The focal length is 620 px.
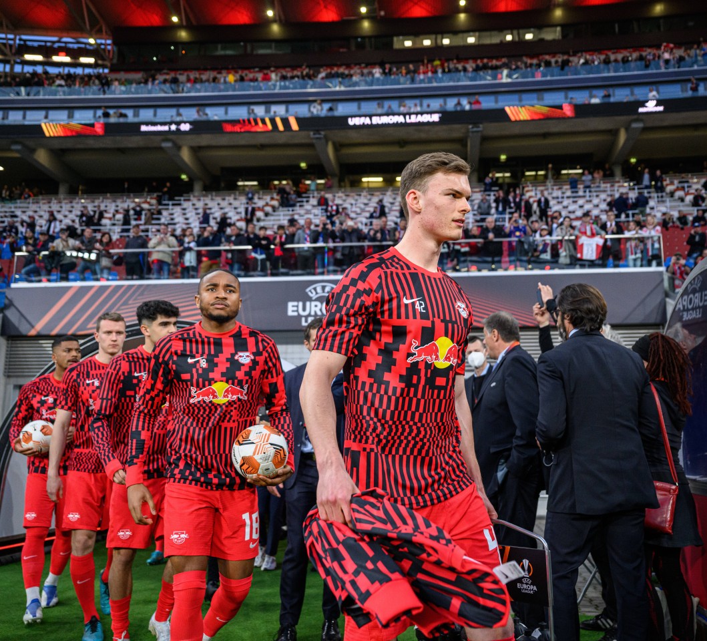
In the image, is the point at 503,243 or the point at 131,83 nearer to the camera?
the point at 503,243

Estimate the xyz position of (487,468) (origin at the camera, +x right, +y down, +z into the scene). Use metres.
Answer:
(0.99, 1.10, 4.58)

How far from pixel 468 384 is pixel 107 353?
3339 mm

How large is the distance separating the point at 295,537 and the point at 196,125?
24.7 metres

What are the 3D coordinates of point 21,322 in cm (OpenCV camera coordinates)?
(-775, 4, 1441)

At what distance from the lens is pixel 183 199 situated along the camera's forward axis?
2658cm

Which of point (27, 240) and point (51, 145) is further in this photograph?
point (51, 145)

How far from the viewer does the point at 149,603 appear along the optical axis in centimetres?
527

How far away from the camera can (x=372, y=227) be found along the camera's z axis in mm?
15828

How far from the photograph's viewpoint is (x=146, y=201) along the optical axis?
26219mm

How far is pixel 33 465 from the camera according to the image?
551 centimetres

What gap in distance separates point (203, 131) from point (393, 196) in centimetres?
873

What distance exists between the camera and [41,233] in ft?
66.9

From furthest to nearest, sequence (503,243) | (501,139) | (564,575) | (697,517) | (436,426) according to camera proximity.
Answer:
(501,139)
(503,243)
(697,517)
(564,575)
(436,426)

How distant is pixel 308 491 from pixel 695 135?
27810 millimetres

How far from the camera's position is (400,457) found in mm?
1996

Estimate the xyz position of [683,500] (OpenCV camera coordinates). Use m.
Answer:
(1.84, 1.01, 3.45)

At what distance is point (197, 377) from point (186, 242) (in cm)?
1416

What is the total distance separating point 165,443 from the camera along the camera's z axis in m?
4.19

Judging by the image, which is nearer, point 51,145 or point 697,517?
point 697,517

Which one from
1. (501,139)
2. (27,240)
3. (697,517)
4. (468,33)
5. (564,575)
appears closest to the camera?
(564,575)

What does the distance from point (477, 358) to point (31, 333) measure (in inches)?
466

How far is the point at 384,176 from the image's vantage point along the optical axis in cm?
2894
